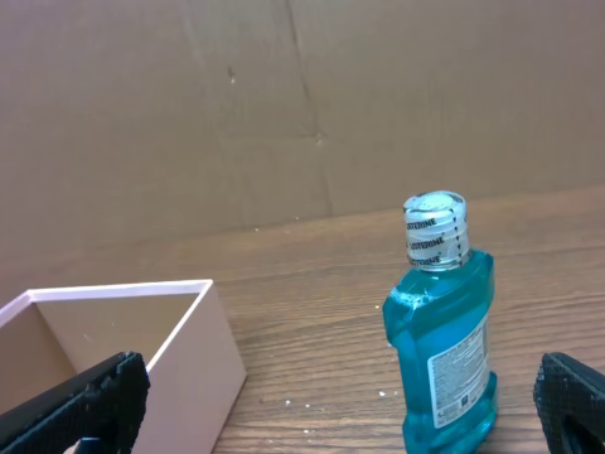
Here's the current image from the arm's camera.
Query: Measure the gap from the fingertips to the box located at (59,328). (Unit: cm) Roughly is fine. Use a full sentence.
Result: The gap between the jaw tips and the box located at (59,328) is about 38 centimeters.
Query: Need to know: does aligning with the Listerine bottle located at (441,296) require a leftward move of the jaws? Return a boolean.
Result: False
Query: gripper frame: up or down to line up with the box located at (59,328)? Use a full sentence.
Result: In the gripper frame, the vertical direction toward the box located at (59,328) is down.
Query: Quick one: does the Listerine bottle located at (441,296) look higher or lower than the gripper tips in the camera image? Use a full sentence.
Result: The Listerine bottle located at (441,296) is higher in the camera image.
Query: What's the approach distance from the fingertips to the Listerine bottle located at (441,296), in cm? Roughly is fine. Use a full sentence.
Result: Only counting the approach direction, the Listerine bottle located at (441,296) is forward of the fingertip plane by 10 centimeters.
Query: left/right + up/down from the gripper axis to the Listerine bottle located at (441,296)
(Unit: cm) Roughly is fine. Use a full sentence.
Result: The in-plane displacement from the gripper axis to the Listerine bottle located at (441,296) amounts to 5 centimeters to the right and 5 centimeters down.
